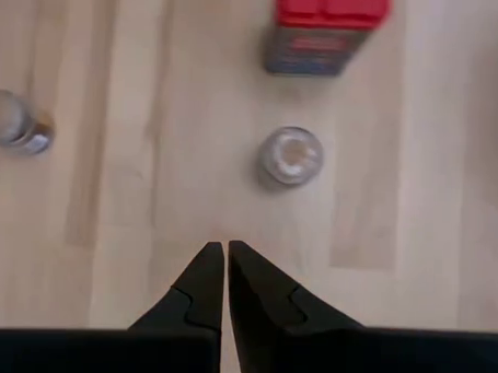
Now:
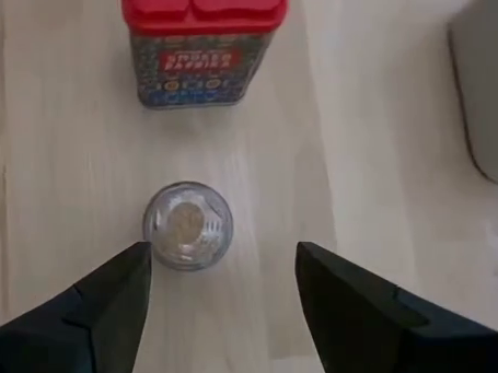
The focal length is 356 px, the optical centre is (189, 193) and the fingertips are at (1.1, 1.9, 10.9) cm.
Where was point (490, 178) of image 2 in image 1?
out of view
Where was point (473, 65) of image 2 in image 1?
out of view
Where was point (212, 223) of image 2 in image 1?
[311, 156]
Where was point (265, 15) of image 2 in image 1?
[372, 19]
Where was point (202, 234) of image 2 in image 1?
[304, 162]
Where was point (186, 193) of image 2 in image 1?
[296, 134]
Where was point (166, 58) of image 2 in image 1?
[293, 40]
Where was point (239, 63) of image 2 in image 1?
[344, 49]
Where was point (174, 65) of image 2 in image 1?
[298, 45]
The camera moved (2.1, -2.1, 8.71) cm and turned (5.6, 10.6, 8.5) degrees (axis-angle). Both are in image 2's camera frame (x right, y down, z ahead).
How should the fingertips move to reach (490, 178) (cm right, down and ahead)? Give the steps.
Match in image 1: out of view, so can't triangulate
Depth by eye ≈ 21.5 cm
Right of the camera ≈ 18.4 cm
Down from the camera ≈ -0.9 cm
Offset = (right, down, depth) - fingertips = (18.4, -0.9, 21.5) - (1.1, 1.9, 10.9) = (17.3, -2.8, 10.6) cm
Would closing now pinch that exact spot? no
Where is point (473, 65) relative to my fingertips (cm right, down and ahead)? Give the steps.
Match in image 1: out of view, so can't triangulate
Depth by eye ≈ 21.2 cm
Right of the camera ≈ 17.1 cm
Down from the camera ≈ -7.7 cm
Offset = (right, down, depth) - fingertips = (17.1, -7.7, 21.2) - (1.1, 1.9, 10.9) = (16.0, -9.6, 10.3) cm
Would closing now pinch that exact spot? no
